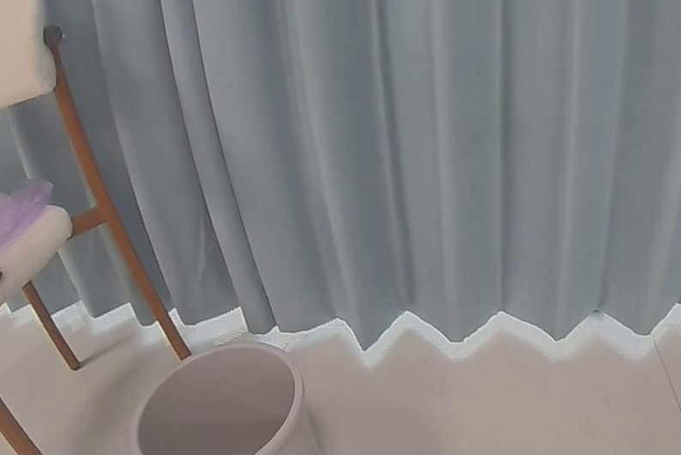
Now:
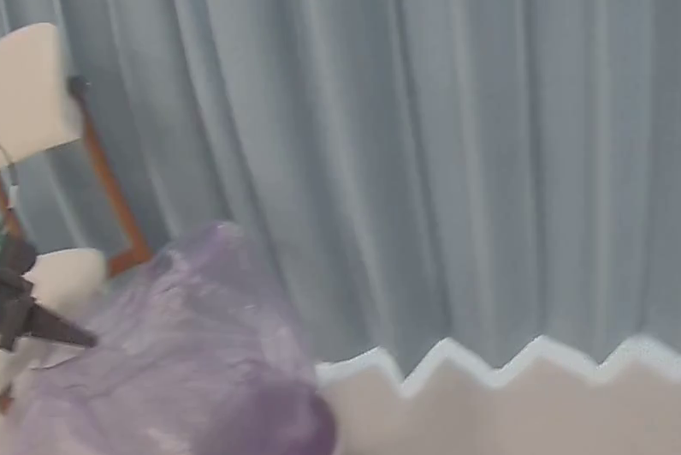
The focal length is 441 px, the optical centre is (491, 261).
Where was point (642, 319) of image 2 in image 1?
[604, 296]
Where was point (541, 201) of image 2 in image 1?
[508, 175]
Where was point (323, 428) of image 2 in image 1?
[282, 394]
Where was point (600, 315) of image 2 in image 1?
[562, 291]
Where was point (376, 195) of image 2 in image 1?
[344, 160]
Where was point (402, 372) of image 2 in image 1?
[364, 341]
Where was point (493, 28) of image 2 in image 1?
out of view
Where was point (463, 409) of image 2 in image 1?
[423, 379]
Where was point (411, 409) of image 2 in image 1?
[371, 378]
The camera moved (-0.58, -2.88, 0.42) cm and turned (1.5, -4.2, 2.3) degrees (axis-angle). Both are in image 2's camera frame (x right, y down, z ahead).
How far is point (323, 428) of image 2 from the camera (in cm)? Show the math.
Same point in image 1: (282, 394)
Lens distortion: too large to triangulate
Estimated depth ≈ 51.3 cm
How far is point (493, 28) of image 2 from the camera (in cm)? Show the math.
Same point in image 1: out of view, so can't triangulate
Estimated depth ≈ 57.3 cm
